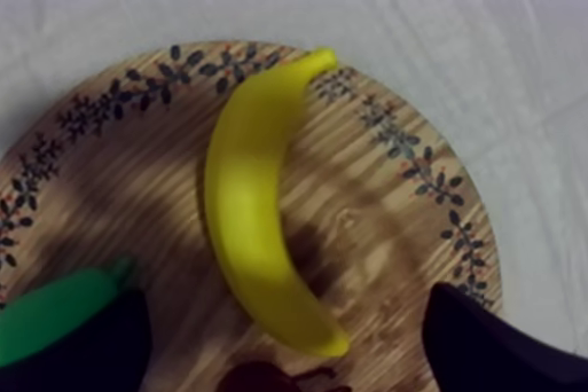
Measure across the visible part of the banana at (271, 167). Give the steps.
Physical span: about 13.3 cm
Edges: (267, 69), (279, 342)
Span in the image = sqrt((279 - 267)^2 + (342 - 69)^2) = 273 px
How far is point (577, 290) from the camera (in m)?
0.28
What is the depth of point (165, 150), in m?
0.22
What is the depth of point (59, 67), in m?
0.21
